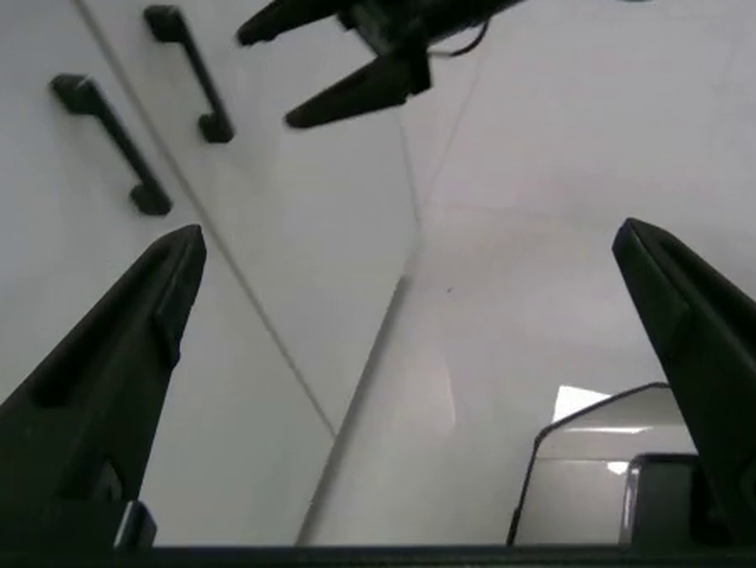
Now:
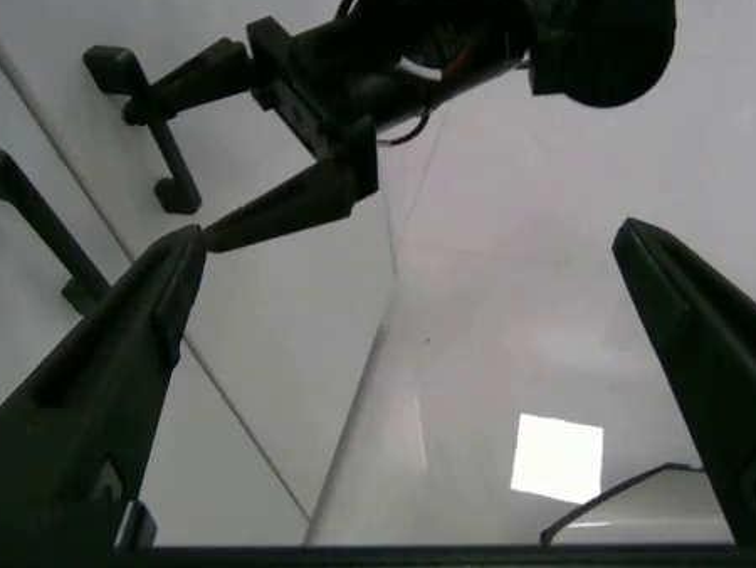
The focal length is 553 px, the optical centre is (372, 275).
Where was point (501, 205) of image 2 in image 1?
[524, 166]
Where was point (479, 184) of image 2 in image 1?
[504, 146]
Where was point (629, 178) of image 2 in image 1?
[652, 139]
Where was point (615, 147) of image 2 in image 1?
[640, 109]
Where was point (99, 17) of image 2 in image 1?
out of view
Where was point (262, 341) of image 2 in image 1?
[290, 266]
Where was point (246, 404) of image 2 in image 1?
[276, 317]
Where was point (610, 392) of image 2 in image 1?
[621, 338]
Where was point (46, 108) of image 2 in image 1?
[116, 51]
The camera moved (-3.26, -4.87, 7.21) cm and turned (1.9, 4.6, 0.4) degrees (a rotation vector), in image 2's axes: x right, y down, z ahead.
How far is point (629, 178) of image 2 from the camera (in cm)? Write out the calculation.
In image 1: (652, 139)
Lens distortion: small
With the camera's turn undone = (652, 139) rotated by (-1.9, -4.6, -0.4) degrees = (596, 161)
Disparity in x = 596 - 629 = -33 px
Pixels from centre = 596 - 372 = 224 px
Depth = (focal length * move right - pixels from centre * move ahead) / disparity = (553 * (-3.26) - 224 * 7.21) / (-33) = (-1802.78 - 1615.04) / (-33) = -3417.82 / (-33) = 103.6 cm
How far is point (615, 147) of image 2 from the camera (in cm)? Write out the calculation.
In image 1: (640, 109)
Lens distortion: small
With the camera's turn undone = (640, 109) rotated by (-1.9, -4.6, -0.4) degrees = (584, 132)
Disparity in x = 584 - 615 = -31 px
Pixels from centre = 584 - 372 = 212 px
Depth = (focal length * move right - pixels from centre * move ahead) / disparity = (553 * (-3.26) - 212 * 7.21) / (-31) = (-1802.78 - 1528.52) / (-31) = -3331.3 / (-31) = 107.5 cm
